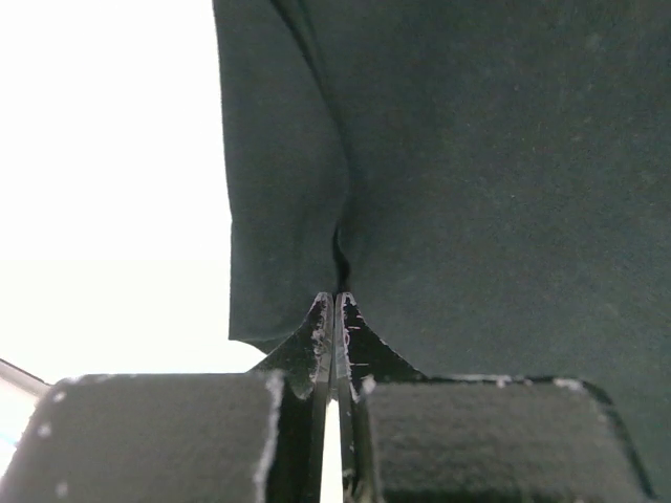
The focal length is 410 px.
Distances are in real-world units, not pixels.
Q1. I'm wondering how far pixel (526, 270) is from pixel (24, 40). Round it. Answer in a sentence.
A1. The vector from pixel (24, 40) to pixel (526, 270) has a length of 23 centimeters.

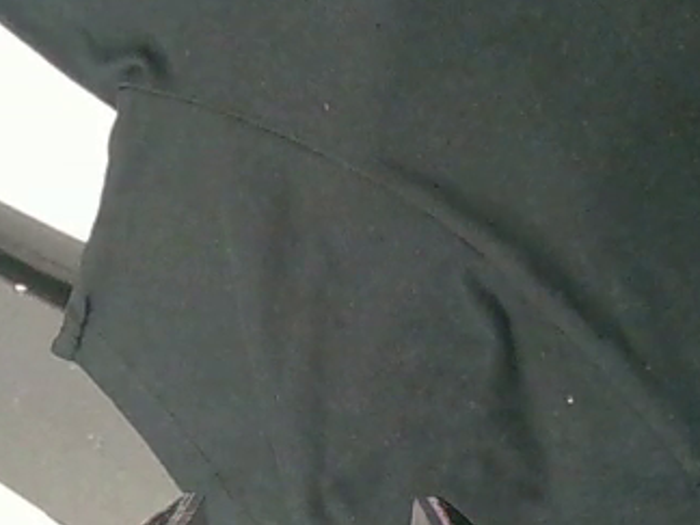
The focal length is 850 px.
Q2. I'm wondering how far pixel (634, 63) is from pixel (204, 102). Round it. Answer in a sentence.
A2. The vector from pixel (204, 102) to pixel (634, 63) has a length of 14 centimeters.

